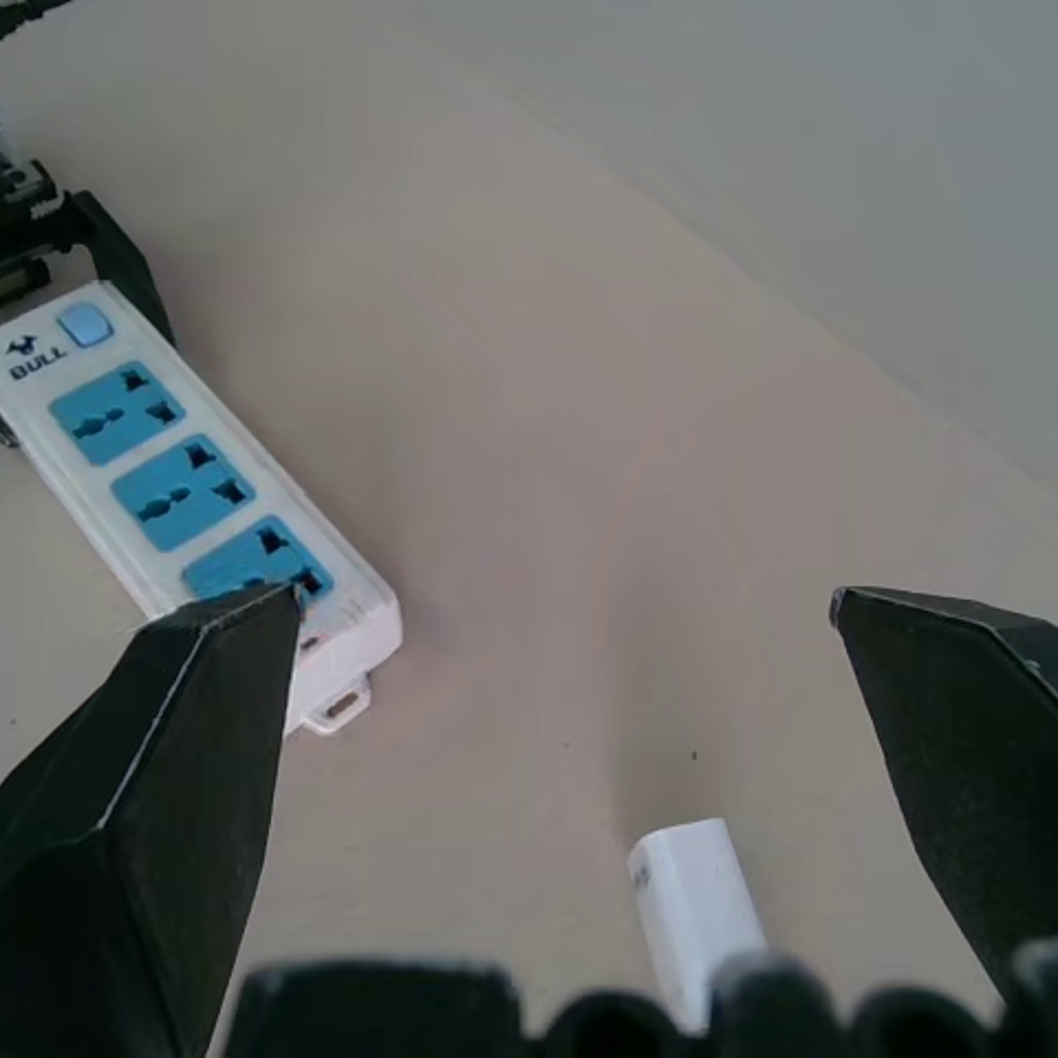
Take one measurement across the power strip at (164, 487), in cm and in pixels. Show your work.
Physical span ≈ 16.6 cm
Edges: (14, 320), (363, 708)
Apparent span = √((363 - 14)² + (708 - 320)²) = 522 px
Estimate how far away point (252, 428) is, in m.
0.31
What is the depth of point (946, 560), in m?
0.29
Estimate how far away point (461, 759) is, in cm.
25.0
